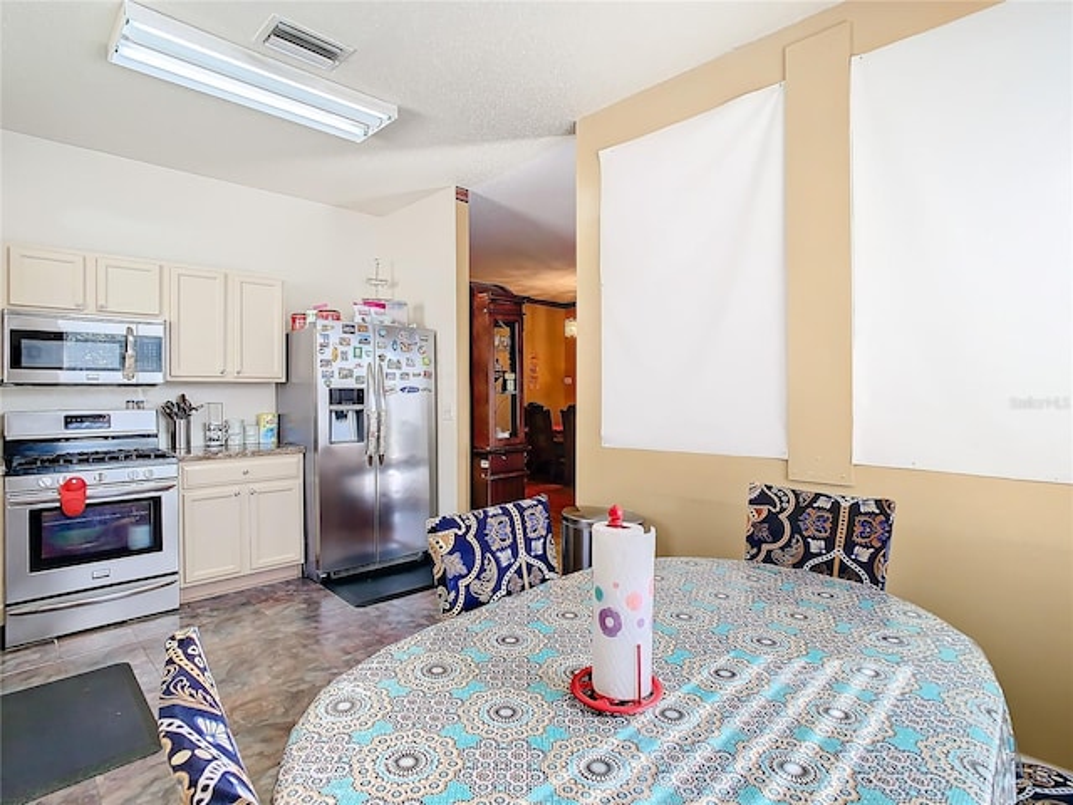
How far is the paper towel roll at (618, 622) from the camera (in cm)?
96.8
